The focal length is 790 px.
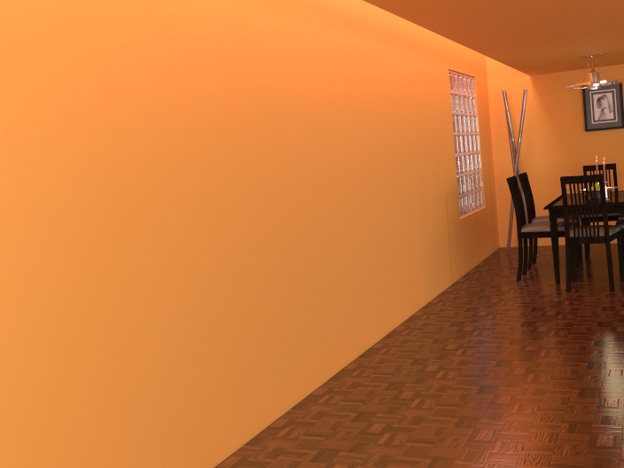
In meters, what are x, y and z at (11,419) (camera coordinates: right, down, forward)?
(-0.75, 0.46, 1.98)

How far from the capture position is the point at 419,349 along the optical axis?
167 inches

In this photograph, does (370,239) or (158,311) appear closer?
(158,311)

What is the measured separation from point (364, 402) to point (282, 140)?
1.20m

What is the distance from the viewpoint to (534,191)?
26.0 feet

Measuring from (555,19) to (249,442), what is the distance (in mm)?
2822

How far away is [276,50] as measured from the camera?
11.4 feet

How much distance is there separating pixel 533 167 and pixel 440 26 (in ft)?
13.3

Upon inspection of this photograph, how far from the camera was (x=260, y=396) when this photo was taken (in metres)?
3.19

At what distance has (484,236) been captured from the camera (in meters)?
7.42

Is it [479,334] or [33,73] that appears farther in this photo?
[479,334]

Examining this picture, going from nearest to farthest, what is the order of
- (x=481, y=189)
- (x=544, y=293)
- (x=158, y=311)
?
(x=158, y=311) < (x=544, y=293) < (x=481, y=189)

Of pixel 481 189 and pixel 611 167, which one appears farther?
pixel 481 189

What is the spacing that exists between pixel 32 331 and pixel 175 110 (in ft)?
3.22

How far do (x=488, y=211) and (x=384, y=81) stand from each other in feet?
10.4

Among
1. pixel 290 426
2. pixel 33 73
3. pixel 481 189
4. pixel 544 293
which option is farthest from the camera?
pixel 481 189

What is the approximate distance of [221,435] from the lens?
2.90 meters

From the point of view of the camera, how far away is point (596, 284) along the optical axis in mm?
5616

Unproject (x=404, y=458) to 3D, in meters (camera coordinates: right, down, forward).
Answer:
(0.32, 0.78, 2.76)

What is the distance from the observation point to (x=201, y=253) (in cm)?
282

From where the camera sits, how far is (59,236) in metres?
2.16

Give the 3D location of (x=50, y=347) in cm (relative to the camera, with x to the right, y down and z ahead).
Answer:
(-70, 30, 211)

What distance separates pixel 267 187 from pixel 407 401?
1.09 m
